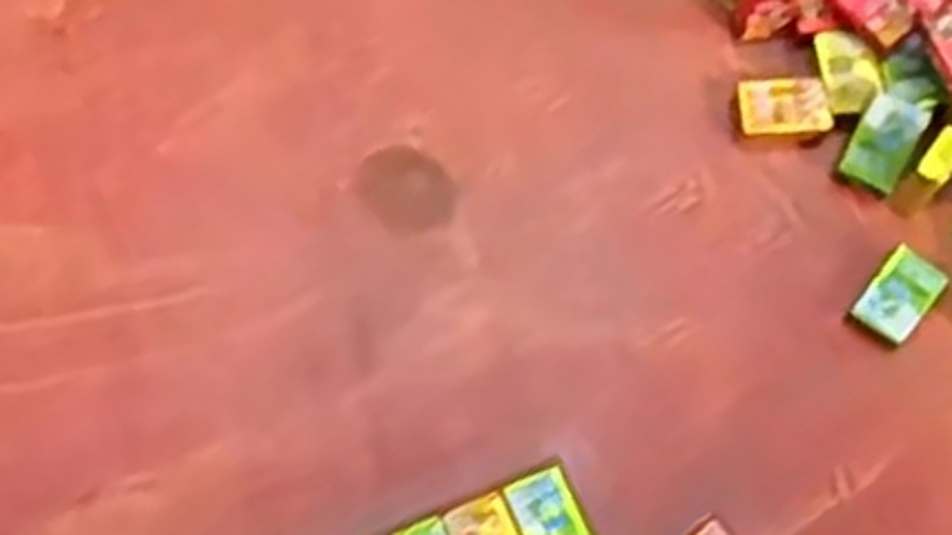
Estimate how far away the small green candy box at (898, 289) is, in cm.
38.5
